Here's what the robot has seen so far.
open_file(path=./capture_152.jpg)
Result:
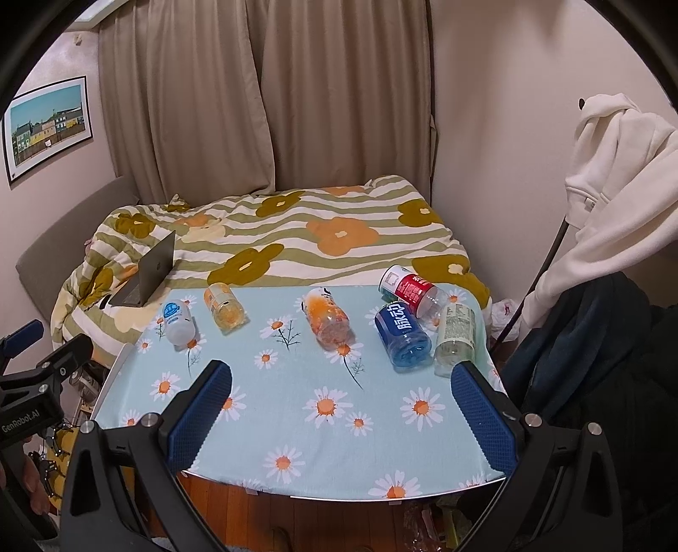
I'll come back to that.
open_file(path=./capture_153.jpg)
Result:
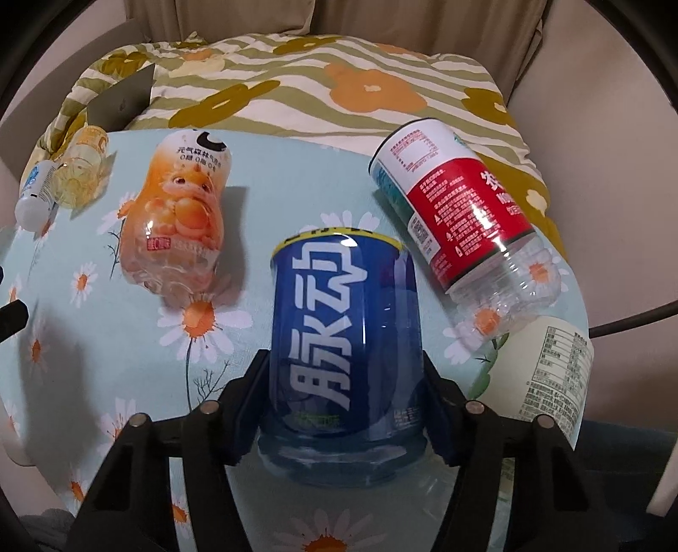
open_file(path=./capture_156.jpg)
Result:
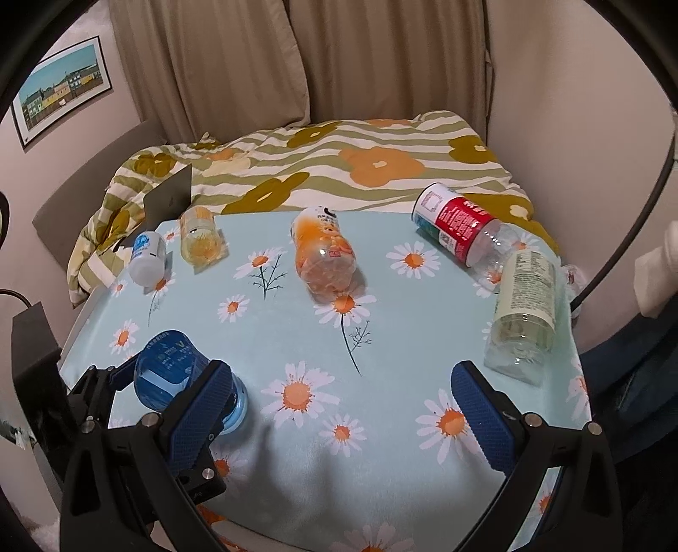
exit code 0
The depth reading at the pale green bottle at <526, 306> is 16.8 cm.
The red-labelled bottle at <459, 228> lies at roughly 24.8 cm from the camera.
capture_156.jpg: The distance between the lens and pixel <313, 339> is 24.8 cm.
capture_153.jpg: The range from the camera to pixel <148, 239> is 9.2 cm.
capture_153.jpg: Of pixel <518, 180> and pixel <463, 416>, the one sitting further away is pixel <518, 180>.
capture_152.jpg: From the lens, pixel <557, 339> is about 24.6 cm away.
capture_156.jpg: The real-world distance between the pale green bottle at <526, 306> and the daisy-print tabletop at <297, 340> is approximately 20.9 cm.
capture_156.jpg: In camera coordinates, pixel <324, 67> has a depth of 102.3 cm.
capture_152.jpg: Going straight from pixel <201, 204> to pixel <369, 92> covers 136.3 cm.
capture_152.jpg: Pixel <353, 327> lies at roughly 45.4 cm from the camera.
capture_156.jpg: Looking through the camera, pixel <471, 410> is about 8.8 cm away.
